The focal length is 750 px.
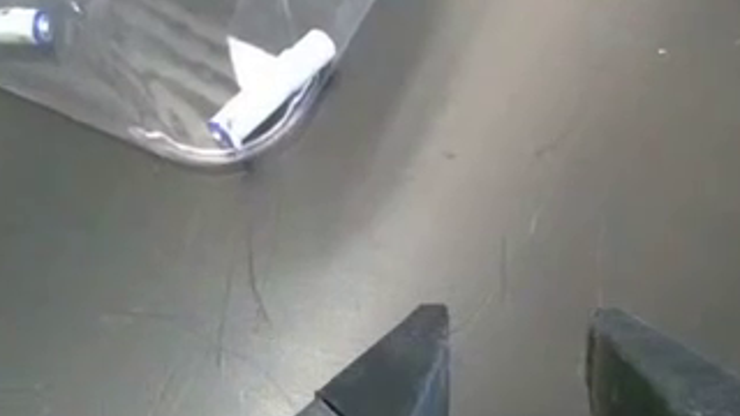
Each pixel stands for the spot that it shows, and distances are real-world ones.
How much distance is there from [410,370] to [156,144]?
0.560ft

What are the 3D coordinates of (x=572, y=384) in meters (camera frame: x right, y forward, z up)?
(0.055, 0.198, -0.048)

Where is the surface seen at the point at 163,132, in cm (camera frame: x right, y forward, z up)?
(-6.2, 23.4, 2.3)

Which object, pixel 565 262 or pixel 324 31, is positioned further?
pixel 324 31

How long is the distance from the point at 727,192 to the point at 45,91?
0.696 ft

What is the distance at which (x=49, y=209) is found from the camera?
22.6cm

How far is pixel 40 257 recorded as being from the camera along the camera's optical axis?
8.67 inches

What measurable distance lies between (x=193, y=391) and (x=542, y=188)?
0.375 ft

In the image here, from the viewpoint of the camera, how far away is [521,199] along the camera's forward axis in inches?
8.73

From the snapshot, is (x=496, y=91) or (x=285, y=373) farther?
(x=496, y=91)

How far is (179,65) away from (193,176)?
39 millimetres

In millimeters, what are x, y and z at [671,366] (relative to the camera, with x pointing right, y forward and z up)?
(33, 80, -18)

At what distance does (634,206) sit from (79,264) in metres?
0.161

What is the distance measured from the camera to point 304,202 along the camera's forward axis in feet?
0.735

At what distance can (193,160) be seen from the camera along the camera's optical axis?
0.756 feet

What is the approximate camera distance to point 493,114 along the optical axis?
0.767 feet

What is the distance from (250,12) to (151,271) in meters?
0.092

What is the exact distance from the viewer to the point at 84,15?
0.829ft

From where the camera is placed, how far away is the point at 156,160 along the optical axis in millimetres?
231

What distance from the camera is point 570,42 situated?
0.801 feet
